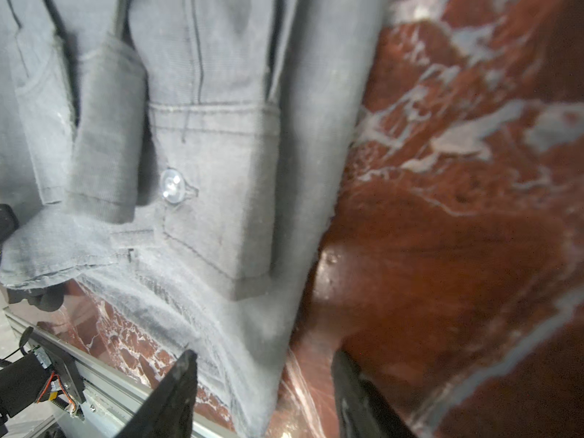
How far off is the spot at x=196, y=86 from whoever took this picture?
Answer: Maybe 7.0 centimetres.
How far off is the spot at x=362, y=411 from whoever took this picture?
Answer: Maybe 6.9 centimetres.
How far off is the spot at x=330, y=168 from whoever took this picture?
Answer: Maybe 7.1 centimetres.
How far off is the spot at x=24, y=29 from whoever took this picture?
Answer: Maybe 10.0 centimetres.
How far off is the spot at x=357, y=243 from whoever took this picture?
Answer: Maybe 8.2 centimetres.
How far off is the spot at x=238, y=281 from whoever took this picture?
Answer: Maybe 6.9 centimetres.
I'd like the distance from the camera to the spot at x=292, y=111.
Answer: 6.7 centimetres, roughly.
